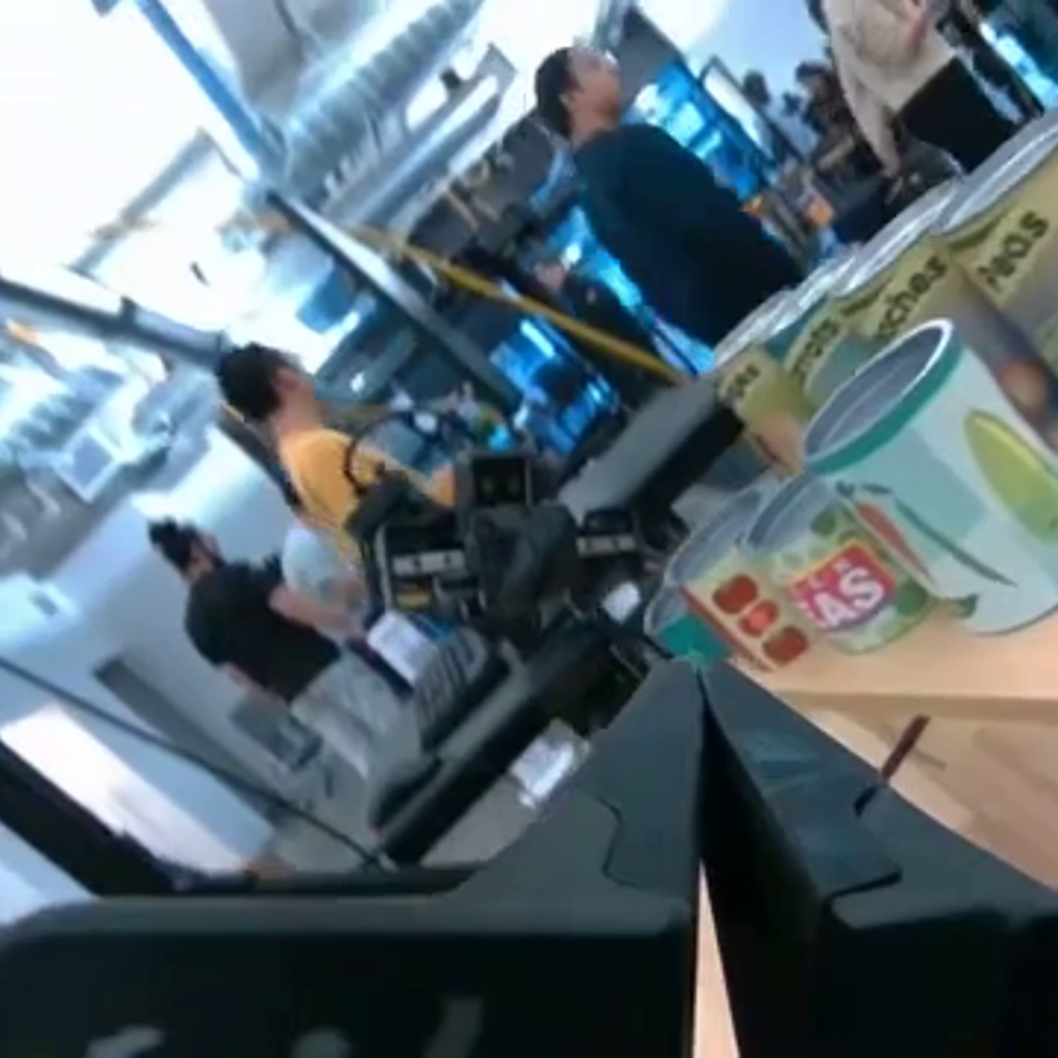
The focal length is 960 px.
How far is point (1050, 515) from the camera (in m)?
0.288
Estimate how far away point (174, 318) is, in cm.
398.8
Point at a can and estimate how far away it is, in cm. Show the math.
Pixel: (924, 445)
Opposite edges: (897, 552), (1026, 423)
Size in the image = sqrt((1026 - 897)^2 + (552 - 423)^2) = 182 px
Actual size ≈ 5.5 cm
Distance = focal length * actual size / size in the image = 960 * 5.5 / 182 = 29.0 cm
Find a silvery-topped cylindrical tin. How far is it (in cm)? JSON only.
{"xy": [844, 583], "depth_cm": 35.3}
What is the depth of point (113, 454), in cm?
435.4
